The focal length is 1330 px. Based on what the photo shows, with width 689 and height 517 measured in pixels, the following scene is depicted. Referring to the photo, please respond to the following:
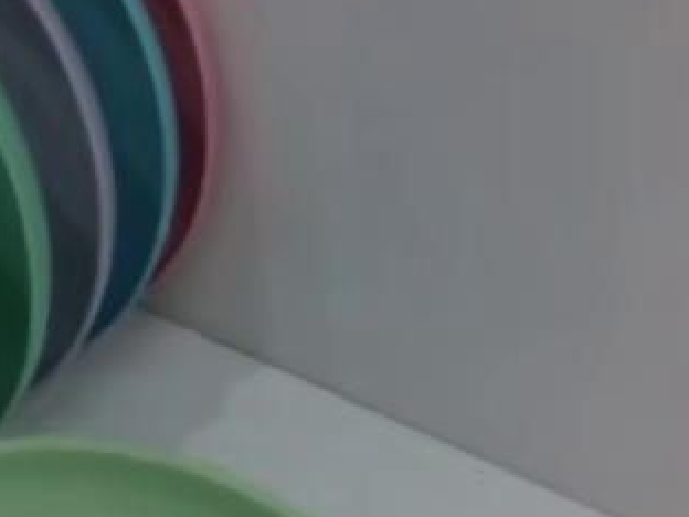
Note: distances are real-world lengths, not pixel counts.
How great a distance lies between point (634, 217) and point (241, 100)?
13.8cm

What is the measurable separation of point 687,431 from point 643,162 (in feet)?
0.307

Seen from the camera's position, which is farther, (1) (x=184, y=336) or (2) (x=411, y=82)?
(1) (x=184, y=336)

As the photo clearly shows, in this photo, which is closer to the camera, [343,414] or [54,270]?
[54,270]

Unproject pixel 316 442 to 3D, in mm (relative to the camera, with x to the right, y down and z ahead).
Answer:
(-10, 67, 485)

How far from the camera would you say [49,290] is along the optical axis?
0.385 meters

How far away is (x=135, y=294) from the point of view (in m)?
0.453

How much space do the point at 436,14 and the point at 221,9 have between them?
77 millimetres

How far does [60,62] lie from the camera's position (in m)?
0.386

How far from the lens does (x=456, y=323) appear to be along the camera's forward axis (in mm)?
467

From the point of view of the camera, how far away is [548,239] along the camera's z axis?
1.426 feet

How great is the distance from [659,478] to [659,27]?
154 mm

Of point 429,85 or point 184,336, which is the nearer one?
point 429,85

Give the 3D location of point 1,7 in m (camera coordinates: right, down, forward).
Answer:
(-0.100, -0.073, 0.385)

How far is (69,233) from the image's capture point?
0.396 metres

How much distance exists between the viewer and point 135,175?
421 mm

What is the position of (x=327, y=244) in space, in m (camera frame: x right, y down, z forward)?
(-0.006, -0.005, 0.479)

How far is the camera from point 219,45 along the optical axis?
0.456 m

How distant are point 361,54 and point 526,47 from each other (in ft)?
0.182

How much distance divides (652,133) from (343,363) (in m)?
0.154

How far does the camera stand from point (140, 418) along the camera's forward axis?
48.7 cm
